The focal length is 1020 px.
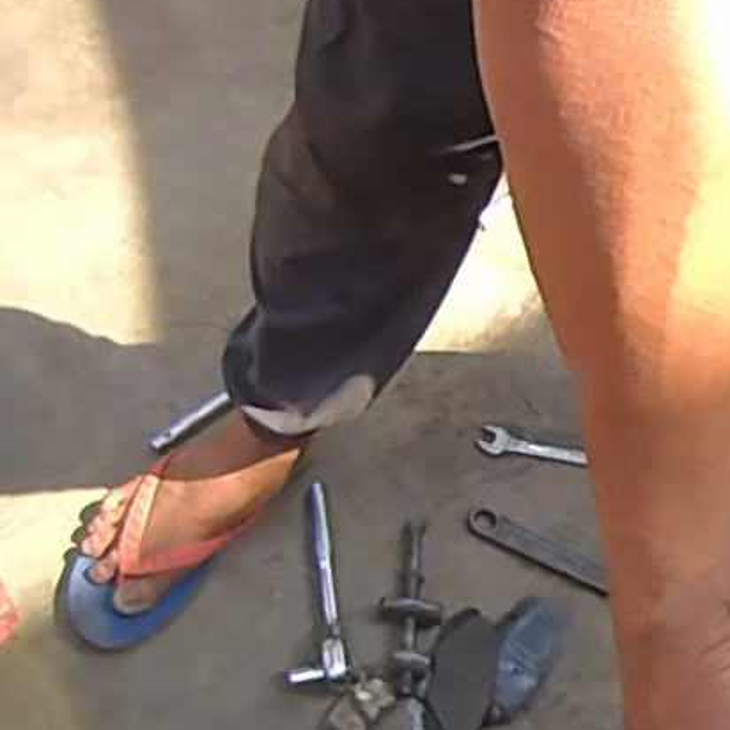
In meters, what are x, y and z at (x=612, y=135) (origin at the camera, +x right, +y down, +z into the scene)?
(0.071, -0.066, 0.304)

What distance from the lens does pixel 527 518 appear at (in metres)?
0.921

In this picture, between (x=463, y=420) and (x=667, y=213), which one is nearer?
(x=667, y=213)

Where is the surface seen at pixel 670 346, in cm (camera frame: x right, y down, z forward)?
(9.6, -0.6, 33.3)

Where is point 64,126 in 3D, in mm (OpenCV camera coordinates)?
(-342, -272, 1145)

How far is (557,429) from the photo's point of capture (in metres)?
0.980

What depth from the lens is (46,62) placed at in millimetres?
1191

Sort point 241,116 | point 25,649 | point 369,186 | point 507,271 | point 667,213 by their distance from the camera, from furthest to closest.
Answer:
point 241,116
point 507,271
point 25,649
point 369,186
point 667,213

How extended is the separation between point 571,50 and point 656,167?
0.136 ft

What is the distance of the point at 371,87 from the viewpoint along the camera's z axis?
55.0 cm

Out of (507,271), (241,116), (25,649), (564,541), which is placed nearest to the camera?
(25,649)

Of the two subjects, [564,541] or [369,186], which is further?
[564,541]

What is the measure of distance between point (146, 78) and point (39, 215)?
23.4cm

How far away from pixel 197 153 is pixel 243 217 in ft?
0.339

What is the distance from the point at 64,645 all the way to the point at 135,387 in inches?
9.98

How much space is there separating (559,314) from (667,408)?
0.046m

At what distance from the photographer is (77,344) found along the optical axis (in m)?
0.987

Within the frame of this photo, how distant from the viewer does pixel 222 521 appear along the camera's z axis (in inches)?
33.45

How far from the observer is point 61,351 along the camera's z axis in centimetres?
98.0

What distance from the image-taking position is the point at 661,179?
30.7 cm

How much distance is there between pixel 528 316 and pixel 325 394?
33.6 centimetres

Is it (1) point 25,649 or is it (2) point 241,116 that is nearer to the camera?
(1) point 25,649

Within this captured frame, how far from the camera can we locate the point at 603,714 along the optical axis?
0.851m
